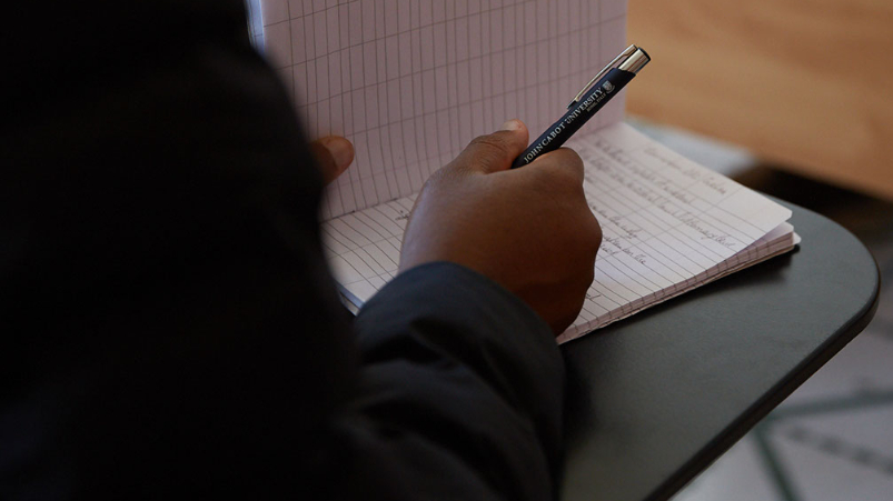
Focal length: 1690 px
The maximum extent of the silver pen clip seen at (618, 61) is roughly 0.04 m.
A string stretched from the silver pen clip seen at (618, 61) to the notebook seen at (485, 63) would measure 0.08 m.
